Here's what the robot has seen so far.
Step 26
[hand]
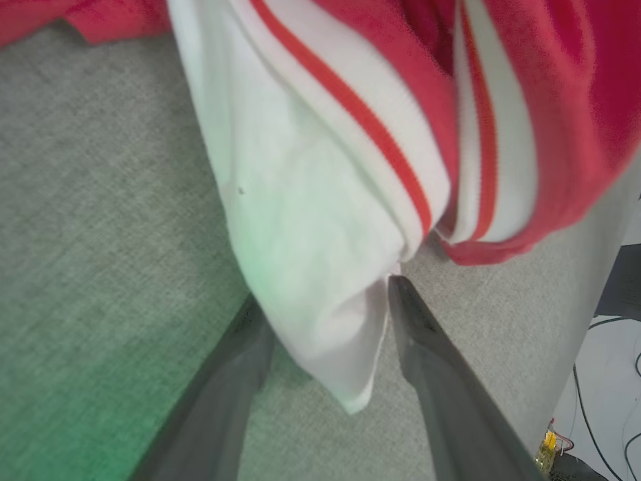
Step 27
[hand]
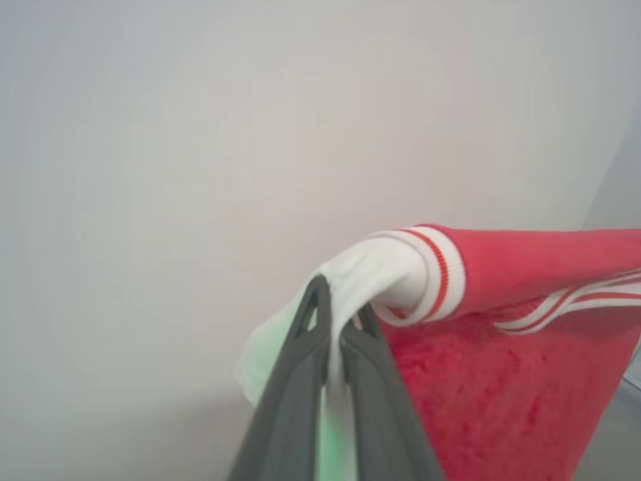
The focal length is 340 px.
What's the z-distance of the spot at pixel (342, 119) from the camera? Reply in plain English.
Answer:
The spot at pixel (342, 119) is at a depth of 31.3 cm.
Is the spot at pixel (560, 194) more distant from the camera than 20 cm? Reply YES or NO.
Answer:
YES
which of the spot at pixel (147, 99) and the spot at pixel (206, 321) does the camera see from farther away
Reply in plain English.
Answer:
Out of the spot at pixel (147, 99) and the spot at pixel (206, 321), the one further from the camera is the spot at pixel (206, 321).
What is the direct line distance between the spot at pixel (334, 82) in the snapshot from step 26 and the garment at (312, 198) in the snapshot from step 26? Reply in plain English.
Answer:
In the real scene, the spot at pixel (334, 82) in the snapshot from step 26 and the garment at (312, 198) in the snapshot from step 26 are separated by 2.4 cm, point to point.
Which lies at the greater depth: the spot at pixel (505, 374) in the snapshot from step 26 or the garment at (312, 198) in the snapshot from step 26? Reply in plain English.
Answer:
Of the spot at pixel (505, 374) in the snapshot from step 26 and the garment at (312, 198) in the snapshot from step 26, the more remote from the camera is the spot at pixel (505, 374) in the snapshot from step 26.
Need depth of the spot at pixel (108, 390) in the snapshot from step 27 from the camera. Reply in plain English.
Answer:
The spot at pixel (108, 390) in the snapshot from step 27 has a depth from the camera of 34.3 cm.
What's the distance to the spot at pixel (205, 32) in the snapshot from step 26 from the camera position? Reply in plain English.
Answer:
The z-distance from the camera to the spot at pixel (205, 32) in the snapshot from step 26 is 7.6 cm.
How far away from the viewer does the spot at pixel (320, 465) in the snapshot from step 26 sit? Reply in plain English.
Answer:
Looking through the camera, the spot at pixel (320, 465) in the snapshot from step 26 is about 11.2 cm away.
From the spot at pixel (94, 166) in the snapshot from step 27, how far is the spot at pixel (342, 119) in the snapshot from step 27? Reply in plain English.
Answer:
Measured point to point, the spot at pixel (94, 166) in the snapshot from step 27 and the spot at pixel (342, 119) in the snapshot from step 27 are 20.3 cm apart.
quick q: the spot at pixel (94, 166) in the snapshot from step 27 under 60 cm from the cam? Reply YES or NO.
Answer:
YES
